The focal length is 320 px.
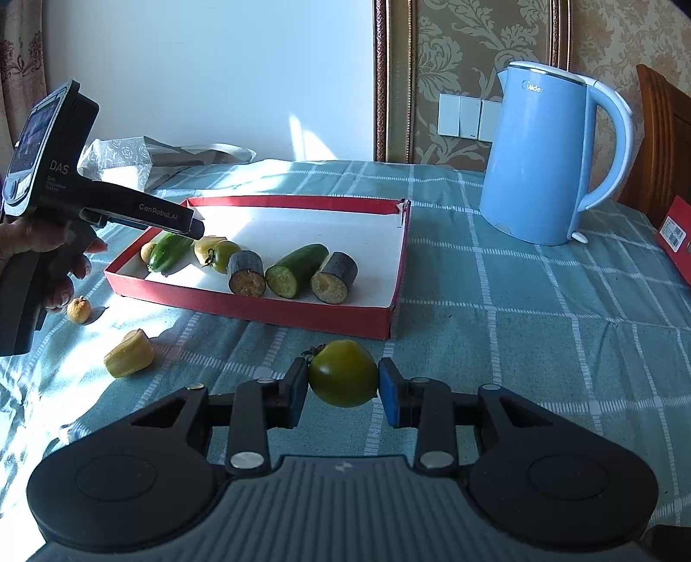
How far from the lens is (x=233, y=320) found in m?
0.28

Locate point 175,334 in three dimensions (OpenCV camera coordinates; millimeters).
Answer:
(-152, 42, 264)

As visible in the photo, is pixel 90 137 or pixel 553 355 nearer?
pixel 553 355

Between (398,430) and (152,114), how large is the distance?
100.6 centimetres

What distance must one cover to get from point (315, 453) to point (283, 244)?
0.788 ft

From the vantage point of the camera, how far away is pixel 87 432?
0.18 meters

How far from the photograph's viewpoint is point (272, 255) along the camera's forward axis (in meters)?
0.35

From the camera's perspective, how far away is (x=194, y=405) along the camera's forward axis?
75 millimetres

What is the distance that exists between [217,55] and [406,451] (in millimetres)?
881

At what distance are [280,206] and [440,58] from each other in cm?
44.2

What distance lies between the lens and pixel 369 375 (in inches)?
5.17

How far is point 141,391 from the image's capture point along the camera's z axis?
0.705 feet

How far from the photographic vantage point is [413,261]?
338 mm

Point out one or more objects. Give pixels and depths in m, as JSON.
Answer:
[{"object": "box", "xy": [385, 322], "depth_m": 0.238}, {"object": "tomato", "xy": [343, 374], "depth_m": 0.129}, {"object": "worktop", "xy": [518, 346], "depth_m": 0.241}]

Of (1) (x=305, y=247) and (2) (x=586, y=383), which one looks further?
(1) (x=305, y=247)

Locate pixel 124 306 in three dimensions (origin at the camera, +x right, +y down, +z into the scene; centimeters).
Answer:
(-23.7, 2.1, 29.3)

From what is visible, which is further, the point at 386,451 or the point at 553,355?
the point at 553,355

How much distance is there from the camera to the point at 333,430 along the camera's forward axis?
0.20 m
